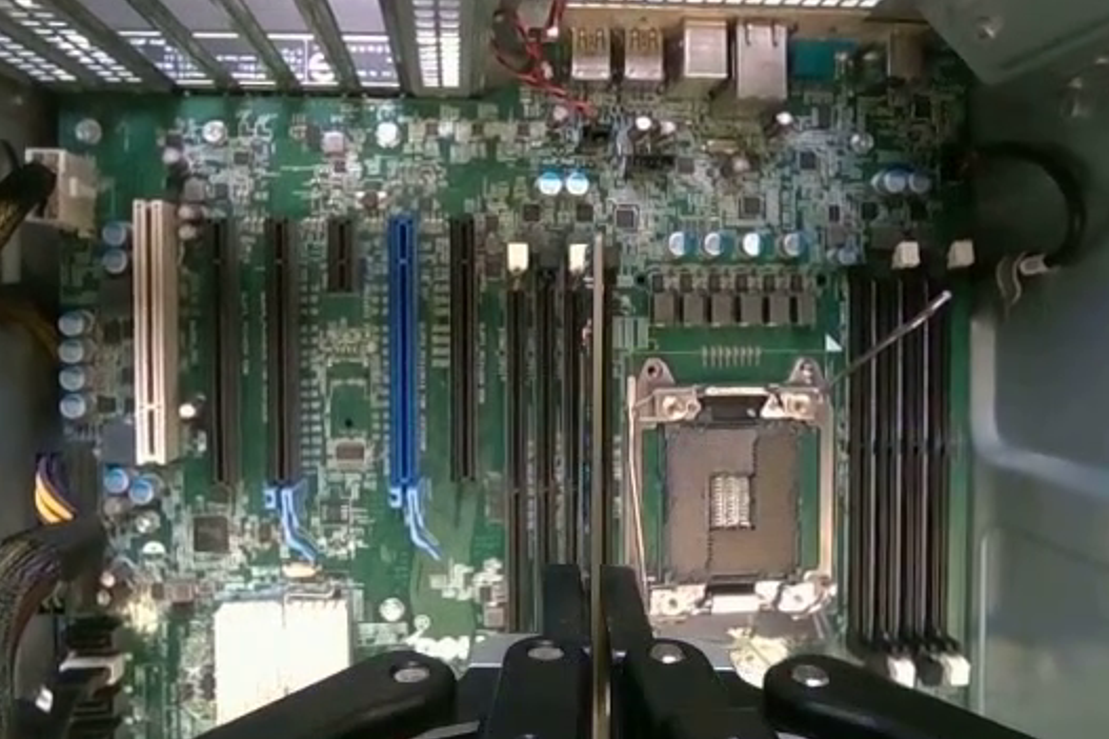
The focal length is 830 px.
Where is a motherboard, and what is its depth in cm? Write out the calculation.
Location: (402, 354)
Edge pixels: (65, 431), (965, 360)
Size in the image = √((965 - 65)² + (431 - 360)²) = 903 px
Actual size ≈ 32.1 cm
Distance from the camera = focal length · actual size / size in the image = 830 · 32.1 / 903 = 29.5 cm
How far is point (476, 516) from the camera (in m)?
0.292
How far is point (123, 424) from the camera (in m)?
0.275
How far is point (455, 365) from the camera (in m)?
0.287
